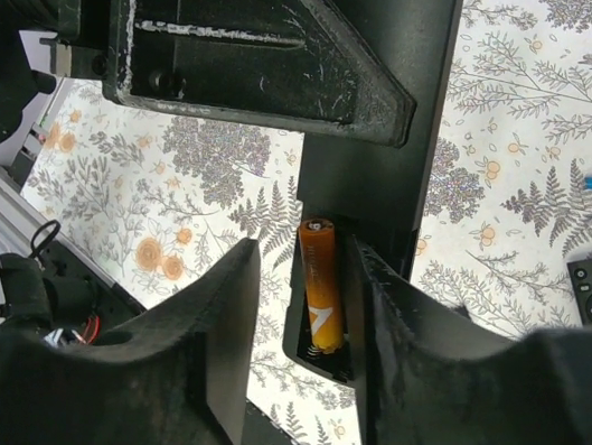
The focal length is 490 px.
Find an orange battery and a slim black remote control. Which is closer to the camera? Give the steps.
Orange battery: at (320, 284), depth ≈ 14.5 cm
Slim black remote control: at (434, 47), depth ≈ 12.3 cm
Depths: 12.3 < 14.5
Closer to the camera: slim black remote control
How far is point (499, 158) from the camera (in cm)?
43.8
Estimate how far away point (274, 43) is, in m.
0.13
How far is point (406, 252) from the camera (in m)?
0.14
